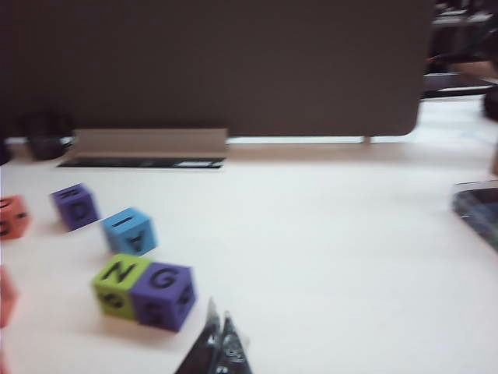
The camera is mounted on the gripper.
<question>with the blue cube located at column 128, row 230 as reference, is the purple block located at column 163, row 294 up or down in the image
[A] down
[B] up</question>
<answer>A</answer>
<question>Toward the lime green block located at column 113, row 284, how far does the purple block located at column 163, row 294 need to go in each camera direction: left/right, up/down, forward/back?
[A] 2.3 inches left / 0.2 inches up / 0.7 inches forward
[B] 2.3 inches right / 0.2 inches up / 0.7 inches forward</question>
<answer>A</answer>
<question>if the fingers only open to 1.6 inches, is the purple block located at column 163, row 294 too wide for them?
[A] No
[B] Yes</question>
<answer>B</answer>
